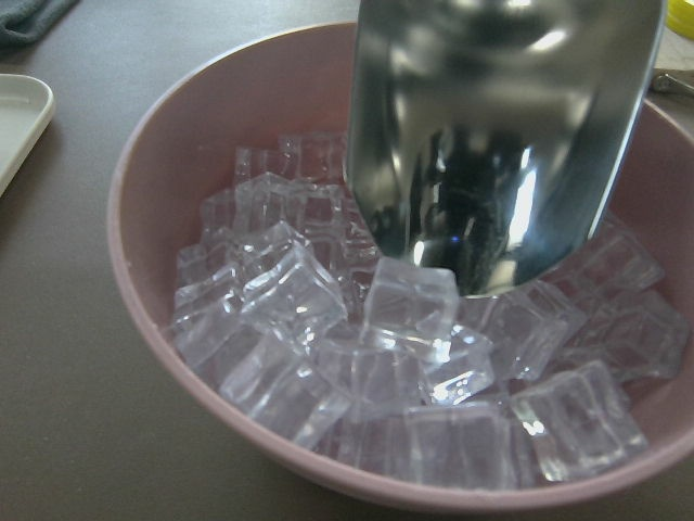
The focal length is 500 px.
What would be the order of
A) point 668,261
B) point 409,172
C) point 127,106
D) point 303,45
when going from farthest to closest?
1. point 127,106
2. point 303,45
3. point 668,261
4. point 409,172

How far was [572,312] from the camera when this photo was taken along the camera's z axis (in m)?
0.185

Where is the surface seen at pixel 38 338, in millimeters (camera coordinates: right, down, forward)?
(-139, 34, 226)

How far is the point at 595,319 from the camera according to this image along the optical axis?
7.35 inches

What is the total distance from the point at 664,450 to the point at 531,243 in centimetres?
6.9

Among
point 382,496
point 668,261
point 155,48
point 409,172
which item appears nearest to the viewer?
point 382,496

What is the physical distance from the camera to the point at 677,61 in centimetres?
37.6

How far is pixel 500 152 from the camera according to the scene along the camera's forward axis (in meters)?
0.150

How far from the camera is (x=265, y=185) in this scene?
8.41 inches

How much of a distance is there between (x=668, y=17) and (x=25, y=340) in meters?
0.505

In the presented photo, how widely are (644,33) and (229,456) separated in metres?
0.200

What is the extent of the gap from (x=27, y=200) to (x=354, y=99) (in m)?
0.210

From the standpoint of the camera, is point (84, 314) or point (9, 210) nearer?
point (84, 314)

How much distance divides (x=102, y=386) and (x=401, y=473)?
0.450 ft

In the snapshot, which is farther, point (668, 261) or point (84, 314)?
point (84, 314)

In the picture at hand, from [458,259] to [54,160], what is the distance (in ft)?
0.837

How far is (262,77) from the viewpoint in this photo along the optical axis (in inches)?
8.54

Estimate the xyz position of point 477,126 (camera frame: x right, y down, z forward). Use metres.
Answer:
(0.038, -0.040, 0.149)

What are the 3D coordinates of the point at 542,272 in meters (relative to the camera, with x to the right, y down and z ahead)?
(0.065, 0.003, 0.169)

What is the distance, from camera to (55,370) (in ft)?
0.713

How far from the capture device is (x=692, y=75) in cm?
37.5

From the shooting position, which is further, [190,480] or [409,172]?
[190,480]

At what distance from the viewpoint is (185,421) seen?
0.679 ft
